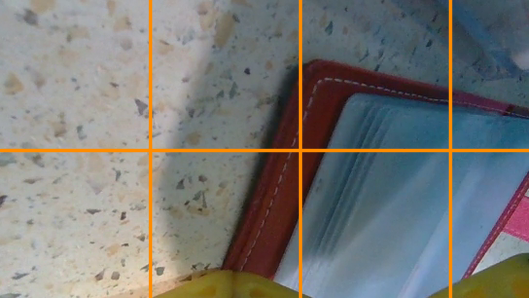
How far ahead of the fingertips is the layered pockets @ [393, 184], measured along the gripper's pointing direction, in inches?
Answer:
0.7 in
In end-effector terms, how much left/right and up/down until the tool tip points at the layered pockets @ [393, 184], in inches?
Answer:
right 1.7 in and up 0.8 in
